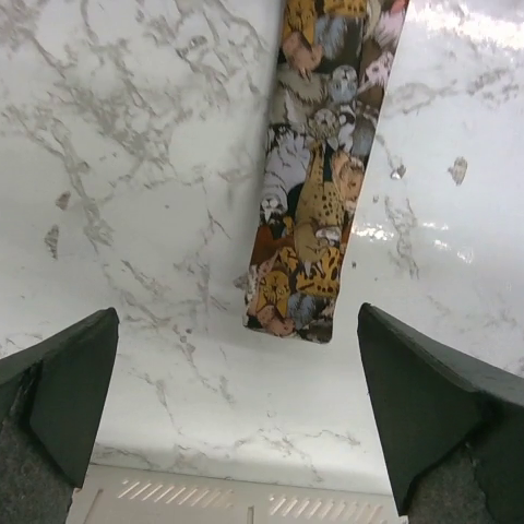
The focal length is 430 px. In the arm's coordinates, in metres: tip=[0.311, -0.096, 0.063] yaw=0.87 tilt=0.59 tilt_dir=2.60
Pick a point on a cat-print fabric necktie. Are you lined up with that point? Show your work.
Cat-print fabric necktie: at (337, 48)
Spot straight below the gripper: (244, 290)
Offset right in the image ≈ 0.034 m
Offset up in the image ≈ 0.091 m
Image right, in the arm's axes = (cos(yaw), sin(yaw)) = (cos(0.87), sin(0.87)) = (0.645, 0.764)
Image up, in the arm's axes = (-sin(yaw), cos(yaw)) = (-0.764, 0.645)
Move = offset right * image right + offset up * image up = 0.034 * (0.645, 0.764) + 0.091 * (-0.764, 0.645) = (-0.048, 0.085) m
Target = tip + move = (0.311, -0.096) + (-0.048, 0.085) = (0.263, -0.011) m
Distance to move = sqrt((-0.048)^2 + 0.085^2) = 0.098 m
Lined up (within 0.02 m)? 0.098 >= 0.02, so no
